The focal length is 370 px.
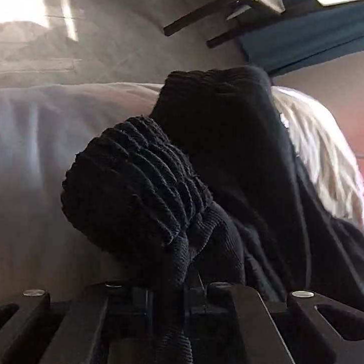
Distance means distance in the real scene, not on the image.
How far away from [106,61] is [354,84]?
127.8cm

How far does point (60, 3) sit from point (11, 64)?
11.91 inches

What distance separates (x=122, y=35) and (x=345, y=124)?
1.223 metres

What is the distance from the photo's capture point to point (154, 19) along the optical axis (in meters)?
1.382

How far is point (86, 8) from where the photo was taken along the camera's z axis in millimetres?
1115

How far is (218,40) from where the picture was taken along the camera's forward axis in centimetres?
164.6

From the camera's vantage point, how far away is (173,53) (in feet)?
4.683

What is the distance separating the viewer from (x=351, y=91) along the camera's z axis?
69.03 inches

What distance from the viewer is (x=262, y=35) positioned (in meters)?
1.837

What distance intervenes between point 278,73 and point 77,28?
1153 millimetres

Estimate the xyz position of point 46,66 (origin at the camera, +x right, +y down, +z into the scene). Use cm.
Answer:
(-37.8, -32.3, 96.4)

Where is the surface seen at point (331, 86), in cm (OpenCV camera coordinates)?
(78.4, -49.8, 180.8)

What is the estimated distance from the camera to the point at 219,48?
1.722 m

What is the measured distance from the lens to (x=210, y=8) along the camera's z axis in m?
1.308
